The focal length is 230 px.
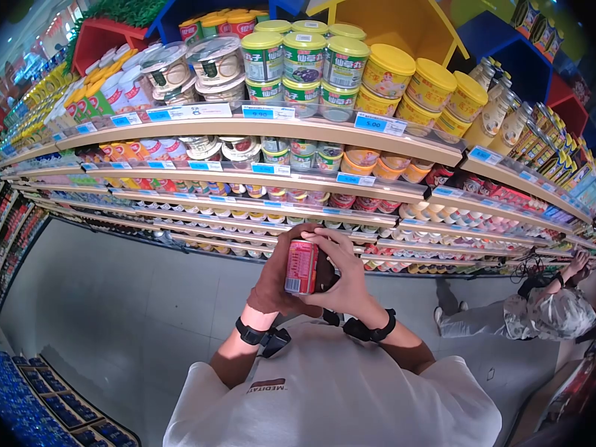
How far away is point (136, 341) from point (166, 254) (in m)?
0.758

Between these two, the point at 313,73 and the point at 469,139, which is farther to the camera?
the point at 469,139

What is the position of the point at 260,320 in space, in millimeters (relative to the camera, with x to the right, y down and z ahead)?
(-67, 177, 388)

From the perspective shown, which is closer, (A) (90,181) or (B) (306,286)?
(B) (306,286)

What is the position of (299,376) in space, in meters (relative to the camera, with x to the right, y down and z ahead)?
(0.003, 0.218, 0.273)

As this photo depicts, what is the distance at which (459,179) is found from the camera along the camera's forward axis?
52.8cm

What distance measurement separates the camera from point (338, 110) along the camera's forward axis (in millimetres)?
360

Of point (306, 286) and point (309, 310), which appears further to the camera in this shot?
point (309, 310)

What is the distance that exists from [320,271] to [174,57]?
1.487 ft

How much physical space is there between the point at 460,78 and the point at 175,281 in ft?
6.257

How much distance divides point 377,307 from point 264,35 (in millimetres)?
507

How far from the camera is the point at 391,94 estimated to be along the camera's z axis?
0.313 m

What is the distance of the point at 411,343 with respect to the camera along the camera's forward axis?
1.261 feet

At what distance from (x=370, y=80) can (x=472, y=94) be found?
0.201 meters

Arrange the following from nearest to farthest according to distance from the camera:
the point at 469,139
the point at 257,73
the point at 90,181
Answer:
the point at 257,73, the point at 469,139, the point at 90,181

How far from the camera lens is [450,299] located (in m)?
1.469

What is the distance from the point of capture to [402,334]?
0.382 m

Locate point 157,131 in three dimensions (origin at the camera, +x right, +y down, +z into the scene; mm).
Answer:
(-342, -226, 451)

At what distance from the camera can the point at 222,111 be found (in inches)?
14.50

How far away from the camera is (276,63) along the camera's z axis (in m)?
0.291

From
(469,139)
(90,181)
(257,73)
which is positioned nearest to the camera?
(257,73)

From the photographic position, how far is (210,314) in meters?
1.454

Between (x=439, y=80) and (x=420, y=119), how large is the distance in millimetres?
88
